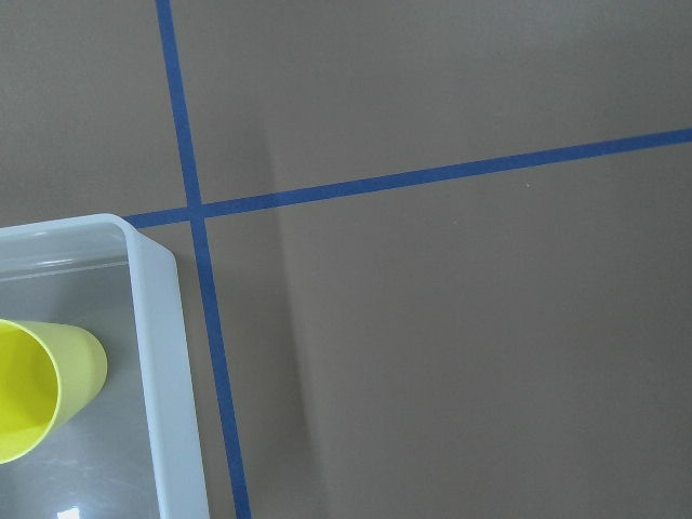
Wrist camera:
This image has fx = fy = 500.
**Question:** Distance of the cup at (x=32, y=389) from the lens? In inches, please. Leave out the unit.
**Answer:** 13.4

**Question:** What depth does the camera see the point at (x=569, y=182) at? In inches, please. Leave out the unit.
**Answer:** 14.6

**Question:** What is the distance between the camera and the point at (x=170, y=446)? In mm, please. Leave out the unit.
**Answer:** 276

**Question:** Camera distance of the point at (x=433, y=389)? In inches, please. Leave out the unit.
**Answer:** 14.2

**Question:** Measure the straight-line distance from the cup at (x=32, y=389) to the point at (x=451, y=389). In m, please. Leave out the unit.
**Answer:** 0.289

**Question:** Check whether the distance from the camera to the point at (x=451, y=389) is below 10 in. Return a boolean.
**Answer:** False

